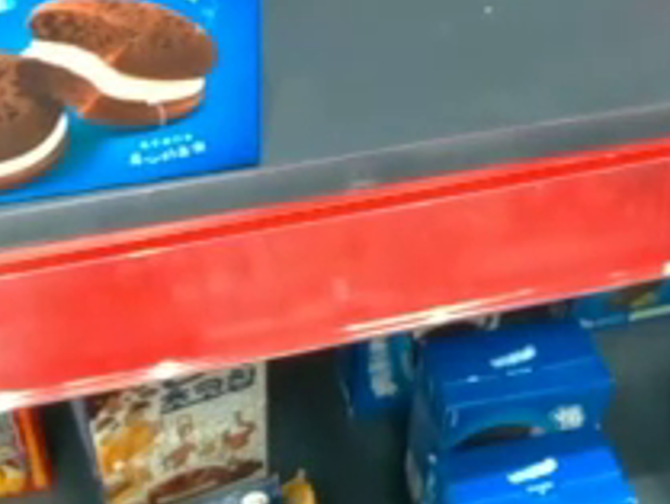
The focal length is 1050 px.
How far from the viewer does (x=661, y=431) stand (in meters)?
0.71

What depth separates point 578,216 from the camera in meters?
0.29

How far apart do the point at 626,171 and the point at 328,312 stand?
90 mm

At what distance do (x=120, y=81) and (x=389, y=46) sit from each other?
0.325ft

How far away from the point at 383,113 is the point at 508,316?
34.6 cm

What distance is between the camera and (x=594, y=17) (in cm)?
32.8

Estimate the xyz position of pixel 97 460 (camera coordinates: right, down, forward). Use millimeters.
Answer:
(-137, 120, 594)

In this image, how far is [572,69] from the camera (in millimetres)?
309

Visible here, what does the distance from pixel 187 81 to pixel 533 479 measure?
0.35 metres

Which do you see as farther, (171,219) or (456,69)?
(456,69)

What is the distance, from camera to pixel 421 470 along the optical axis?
2.002 ft

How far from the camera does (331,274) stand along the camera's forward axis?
278mm

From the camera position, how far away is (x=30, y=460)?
636 millimetres

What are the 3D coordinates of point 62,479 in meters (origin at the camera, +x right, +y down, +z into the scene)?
(-0.172, 0.144, 0.651)

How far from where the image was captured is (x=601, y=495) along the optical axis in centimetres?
53.4

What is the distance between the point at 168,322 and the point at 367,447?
430 millimetres

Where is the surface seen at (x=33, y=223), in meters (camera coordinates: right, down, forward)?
(-0.074, -0.007, 0.254)

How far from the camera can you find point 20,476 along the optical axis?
0.64 metres

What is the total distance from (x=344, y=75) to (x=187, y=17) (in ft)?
0.25
